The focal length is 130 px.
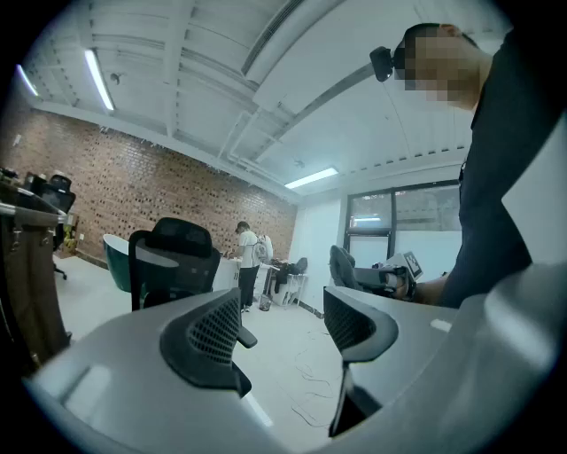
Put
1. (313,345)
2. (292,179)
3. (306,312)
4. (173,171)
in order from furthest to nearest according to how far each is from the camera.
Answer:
(292,179), (306,312), (173,171), (313,345)

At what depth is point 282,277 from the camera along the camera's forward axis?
2.58 metres

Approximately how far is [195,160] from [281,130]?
1.79 m

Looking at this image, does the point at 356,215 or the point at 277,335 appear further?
the point at 356,215

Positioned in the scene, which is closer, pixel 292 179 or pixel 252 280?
pixel 252 280

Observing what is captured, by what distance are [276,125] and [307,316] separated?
11.279 ft

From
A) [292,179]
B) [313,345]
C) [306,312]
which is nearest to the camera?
[313,345]

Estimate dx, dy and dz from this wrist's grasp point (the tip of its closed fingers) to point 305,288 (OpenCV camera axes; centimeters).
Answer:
(46.4, 138.8, 273.6)

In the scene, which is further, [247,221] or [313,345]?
[247,221]

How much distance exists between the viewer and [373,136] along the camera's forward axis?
1562mm

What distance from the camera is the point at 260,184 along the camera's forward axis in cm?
309.1

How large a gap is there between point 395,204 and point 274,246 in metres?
2.81

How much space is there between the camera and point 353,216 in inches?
108.10

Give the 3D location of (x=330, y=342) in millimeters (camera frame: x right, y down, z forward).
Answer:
(673, 1705, 1512)

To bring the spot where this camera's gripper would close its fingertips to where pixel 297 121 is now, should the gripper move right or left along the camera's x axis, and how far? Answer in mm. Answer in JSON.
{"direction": "right", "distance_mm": 169}

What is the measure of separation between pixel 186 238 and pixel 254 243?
147.1 centimetres

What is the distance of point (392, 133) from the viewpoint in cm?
137.8

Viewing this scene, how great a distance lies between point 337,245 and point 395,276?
2592 mm

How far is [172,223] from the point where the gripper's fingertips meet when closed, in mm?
761

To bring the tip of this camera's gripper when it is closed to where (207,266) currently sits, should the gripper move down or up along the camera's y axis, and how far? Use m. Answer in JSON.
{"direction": "down", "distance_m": 0.202}

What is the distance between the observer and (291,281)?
2618 millimetres

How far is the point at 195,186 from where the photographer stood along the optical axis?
2.28m

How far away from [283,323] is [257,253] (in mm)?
1254

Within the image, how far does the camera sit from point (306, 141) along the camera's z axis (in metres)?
2.00

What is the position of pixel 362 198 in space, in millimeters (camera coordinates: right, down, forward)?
(1727, -594, 2679)

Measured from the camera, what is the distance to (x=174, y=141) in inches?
76.91

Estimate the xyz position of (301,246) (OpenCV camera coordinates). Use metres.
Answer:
(0.433, 0.548, 3.304)
